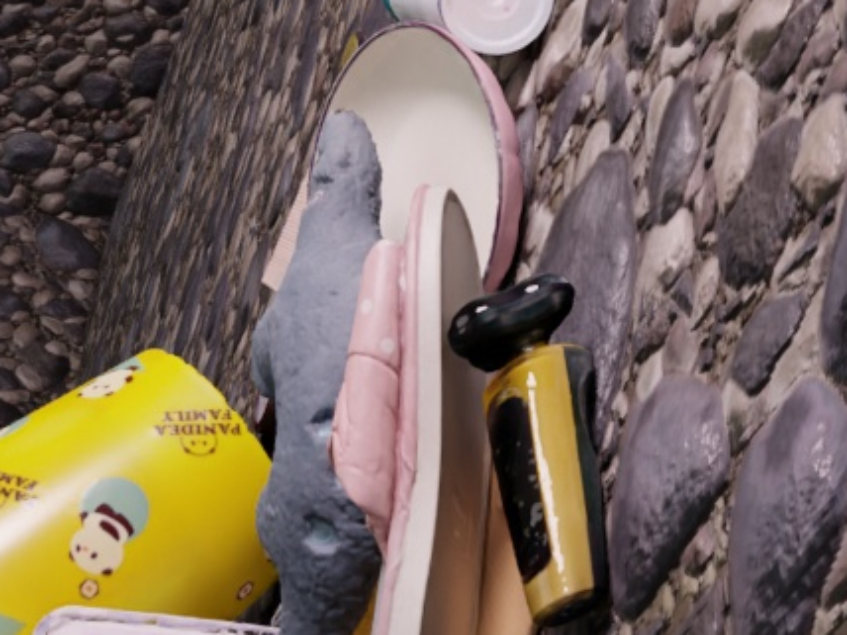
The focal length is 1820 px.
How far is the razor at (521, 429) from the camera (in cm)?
75.6
